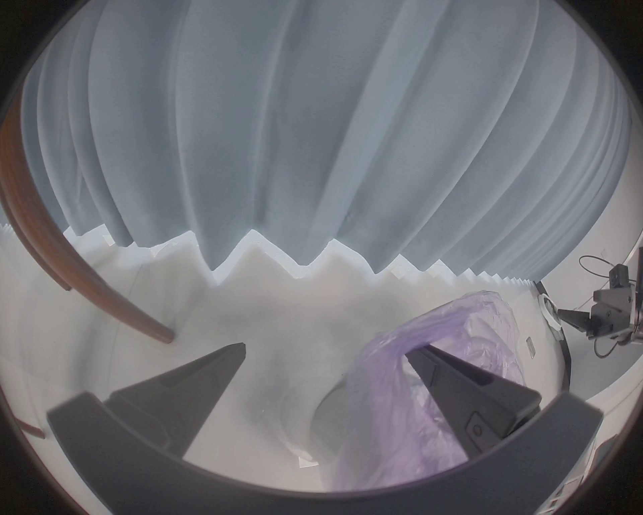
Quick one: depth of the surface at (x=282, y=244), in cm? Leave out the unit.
37.2
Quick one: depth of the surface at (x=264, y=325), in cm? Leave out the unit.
30.6
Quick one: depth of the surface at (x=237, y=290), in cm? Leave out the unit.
33.0
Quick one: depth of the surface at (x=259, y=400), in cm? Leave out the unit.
22.5
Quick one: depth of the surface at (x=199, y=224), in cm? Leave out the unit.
22.1
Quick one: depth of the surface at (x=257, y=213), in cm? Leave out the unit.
36.1
